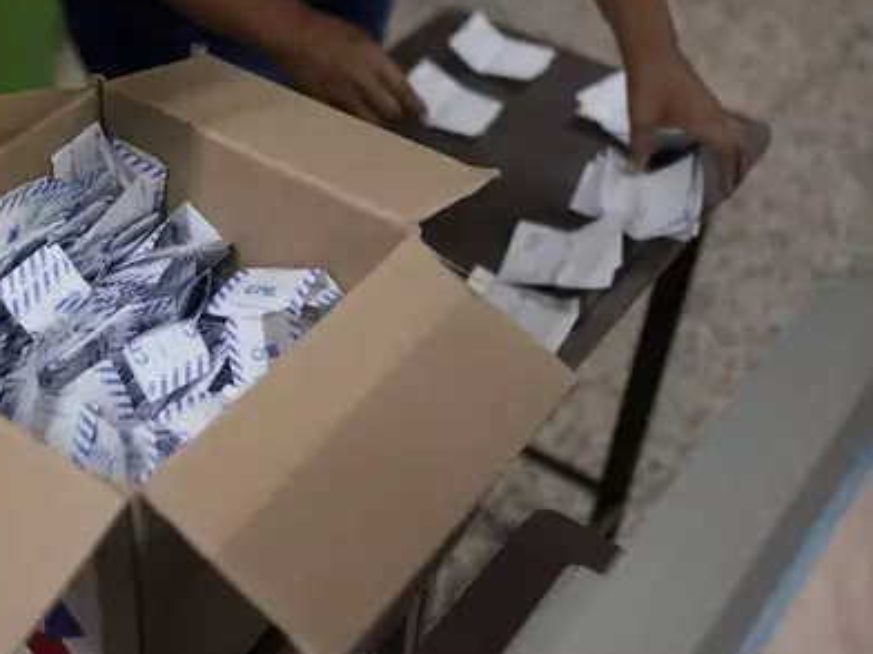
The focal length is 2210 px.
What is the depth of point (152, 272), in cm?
163.4
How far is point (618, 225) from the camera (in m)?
2.030
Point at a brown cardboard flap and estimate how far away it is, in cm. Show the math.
Pixel: (306, 136)
Opposite edges: (123, 78), (466, 194)
Apparent size = √((466 - 123)² + (194 - 78)²) = 362 px
True size ≈ 27.2 cm
Distance = focal length · true size / apparent size = 2210 · 27.2 / 362 = 166.1 cm
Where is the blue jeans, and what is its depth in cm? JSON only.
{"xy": [170, 34], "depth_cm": 218.5}
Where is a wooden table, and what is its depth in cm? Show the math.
Pixel: (546, 194)
Opposite edges: (457, 12), (622, 519)
Apparent size = √((622 - 457)² + (519 - 12)²) = 533 px
True size ≈ 51.8 cm
Distance = focal length · true size / apparent size = 2210 · 51.8 / 533 = 214.8 cm
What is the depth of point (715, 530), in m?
1.325
